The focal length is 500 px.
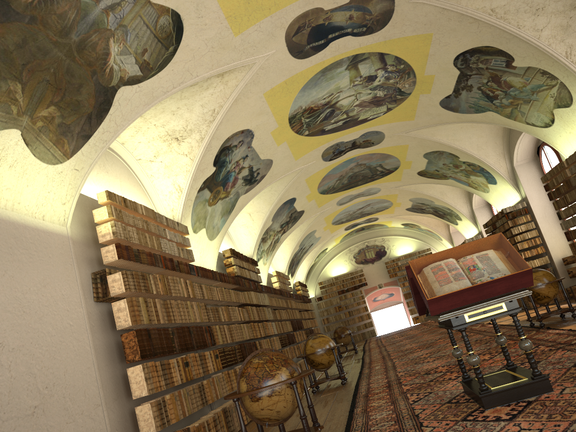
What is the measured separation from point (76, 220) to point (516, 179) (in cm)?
1649

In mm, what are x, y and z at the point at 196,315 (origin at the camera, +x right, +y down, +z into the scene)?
(-2040, 1981, 11062)

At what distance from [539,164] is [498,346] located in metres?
10.7

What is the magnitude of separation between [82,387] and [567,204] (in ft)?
42.1

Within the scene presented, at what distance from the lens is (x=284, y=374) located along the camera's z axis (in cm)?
644

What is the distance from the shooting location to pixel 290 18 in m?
9.94

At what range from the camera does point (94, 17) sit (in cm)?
705

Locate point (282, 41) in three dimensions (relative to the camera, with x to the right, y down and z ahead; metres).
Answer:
(-0.11, -3.89, 10.55)

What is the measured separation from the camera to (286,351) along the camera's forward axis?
783 inches

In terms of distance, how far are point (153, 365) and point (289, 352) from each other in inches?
504

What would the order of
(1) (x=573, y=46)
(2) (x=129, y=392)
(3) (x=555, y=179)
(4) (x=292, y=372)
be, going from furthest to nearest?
(3) (x=555, y=179)
(1) (x=573, y=46)
(2) (x=129, y=392)
(4) (x=292, y=372)

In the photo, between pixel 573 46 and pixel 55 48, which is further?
pixel 573 46

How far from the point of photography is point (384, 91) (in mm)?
14499

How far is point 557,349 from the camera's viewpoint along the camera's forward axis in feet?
27.6

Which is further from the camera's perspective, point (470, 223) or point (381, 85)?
point (470, 223)

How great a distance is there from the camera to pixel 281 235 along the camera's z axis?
23.5m

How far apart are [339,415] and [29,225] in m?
5.76

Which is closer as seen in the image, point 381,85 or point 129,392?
point 129,392

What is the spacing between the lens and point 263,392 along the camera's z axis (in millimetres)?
6322

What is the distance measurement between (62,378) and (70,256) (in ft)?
6.54

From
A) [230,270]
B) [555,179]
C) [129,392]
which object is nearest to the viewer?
[129,392]

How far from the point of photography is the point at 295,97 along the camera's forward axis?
13095mm

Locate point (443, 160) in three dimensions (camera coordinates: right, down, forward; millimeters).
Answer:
(6425, -2701, 20603)
